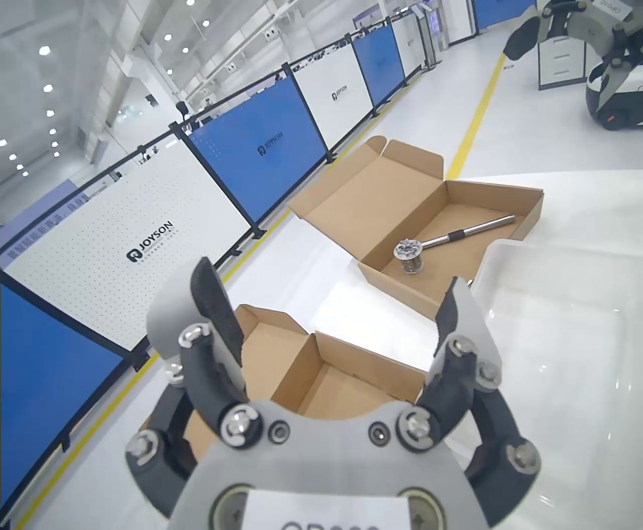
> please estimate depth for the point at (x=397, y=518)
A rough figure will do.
4 cm.
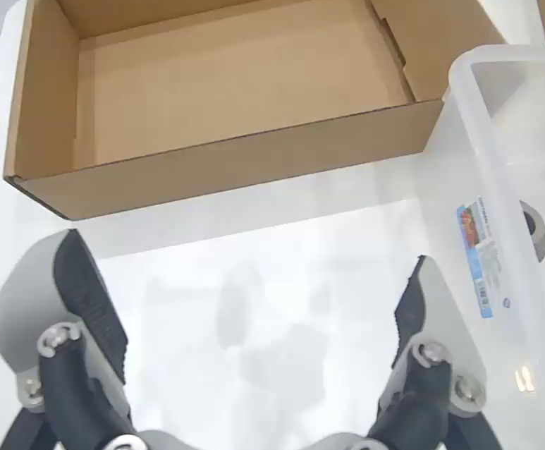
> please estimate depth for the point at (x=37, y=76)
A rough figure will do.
24 cm.
